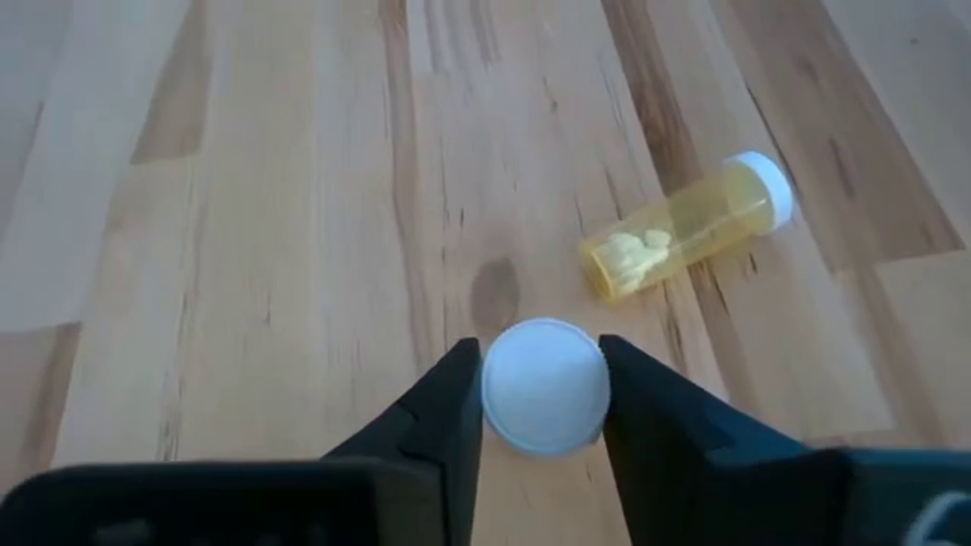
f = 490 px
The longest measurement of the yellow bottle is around 66 mm.
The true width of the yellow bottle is 25 mm.
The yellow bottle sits 165 mm from the camera.
